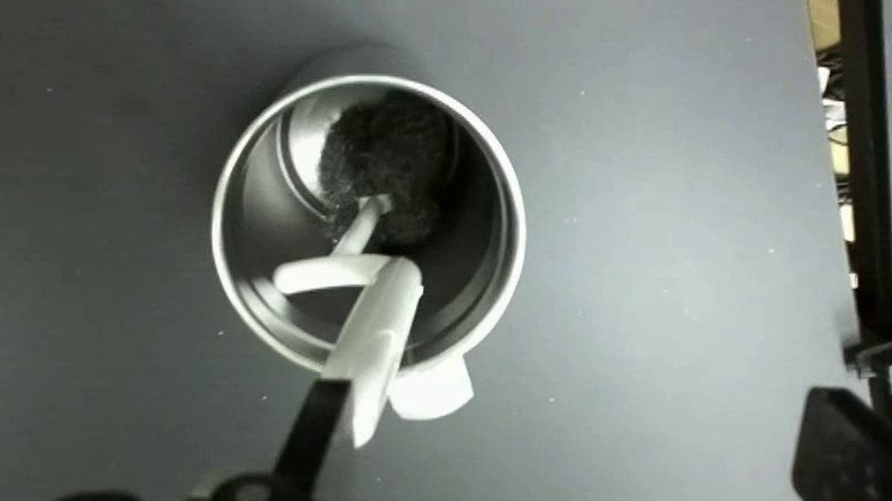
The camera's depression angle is 75 deg.
